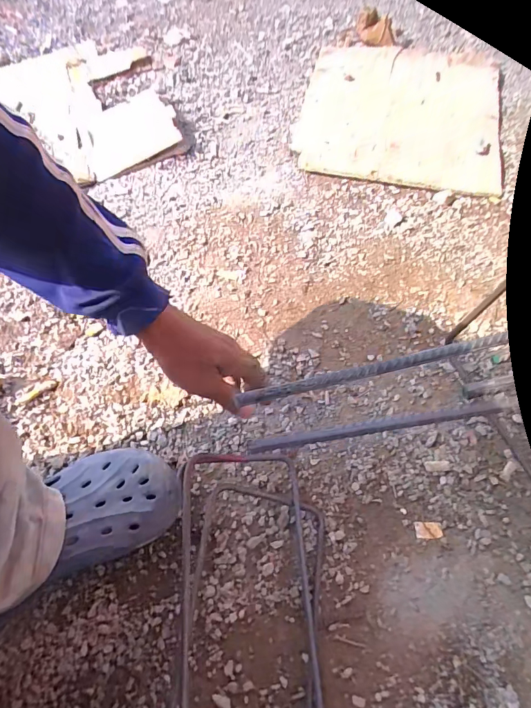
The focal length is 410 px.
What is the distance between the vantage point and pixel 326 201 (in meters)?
0.67

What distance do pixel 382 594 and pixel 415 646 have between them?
0.05 metres

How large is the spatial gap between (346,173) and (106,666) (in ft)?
2.44

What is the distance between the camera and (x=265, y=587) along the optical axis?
1.337 ft

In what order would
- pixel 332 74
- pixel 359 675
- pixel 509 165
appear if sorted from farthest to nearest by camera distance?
pixel 332 74, pixel 509 165, pixel 359 675

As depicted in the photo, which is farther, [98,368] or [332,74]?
[332,74]

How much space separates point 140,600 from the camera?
403 millimetres

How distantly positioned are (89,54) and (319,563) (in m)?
1.01

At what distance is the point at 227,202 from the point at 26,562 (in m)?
0.56

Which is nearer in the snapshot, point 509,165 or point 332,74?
point 509,165

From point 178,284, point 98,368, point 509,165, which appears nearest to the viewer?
point 98,368

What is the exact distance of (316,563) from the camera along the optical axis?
417 mm

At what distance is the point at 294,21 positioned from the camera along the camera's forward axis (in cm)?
101.8

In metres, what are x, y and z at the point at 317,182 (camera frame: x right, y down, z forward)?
(0.090, -0.296, 0.699)

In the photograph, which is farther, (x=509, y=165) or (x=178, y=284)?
(x=509, y=165)

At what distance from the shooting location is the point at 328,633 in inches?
15.23

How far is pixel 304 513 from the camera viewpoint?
0.44m

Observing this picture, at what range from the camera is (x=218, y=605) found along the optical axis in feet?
1.31

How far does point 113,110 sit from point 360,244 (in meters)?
0.57

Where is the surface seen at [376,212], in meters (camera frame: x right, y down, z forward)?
(0.180, -0.230, 0.658)

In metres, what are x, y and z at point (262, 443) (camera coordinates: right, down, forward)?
(-0.002, 0.060, 0.273)

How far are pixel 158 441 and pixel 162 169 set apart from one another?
1.587ft

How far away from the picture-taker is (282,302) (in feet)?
1.88
